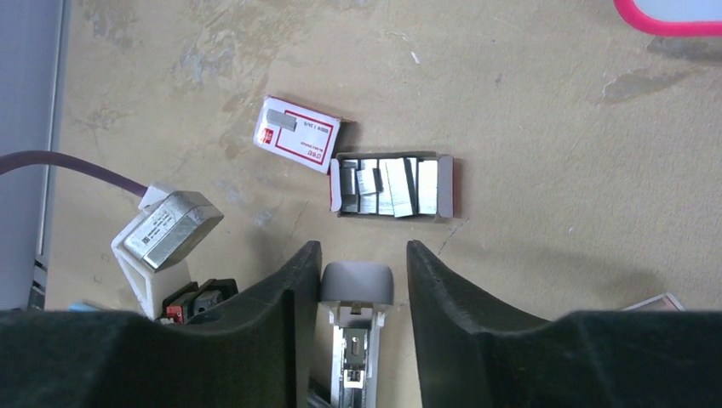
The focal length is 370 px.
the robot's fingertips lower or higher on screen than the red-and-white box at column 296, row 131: lower
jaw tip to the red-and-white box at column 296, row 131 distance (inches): 5.2
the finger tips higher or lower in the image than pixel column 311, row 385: higher
